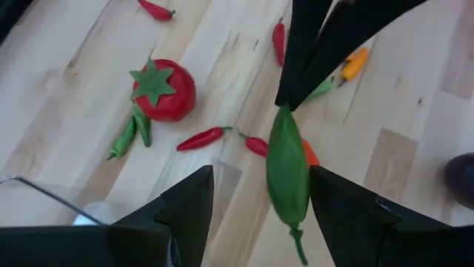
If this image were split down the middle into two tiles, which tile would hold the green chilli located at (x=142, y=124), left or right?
Left

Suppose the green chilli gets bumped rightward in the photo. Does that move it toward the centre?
Yes

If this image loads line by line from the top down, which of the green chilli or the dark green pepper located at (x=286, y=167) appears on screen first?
The green chilli

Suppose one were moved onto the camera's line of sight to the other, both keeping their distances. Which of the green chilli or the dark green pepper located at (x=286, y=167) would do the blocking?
The dark green pepper

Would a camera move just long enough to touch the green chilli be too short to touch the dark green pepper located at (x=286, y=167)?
No

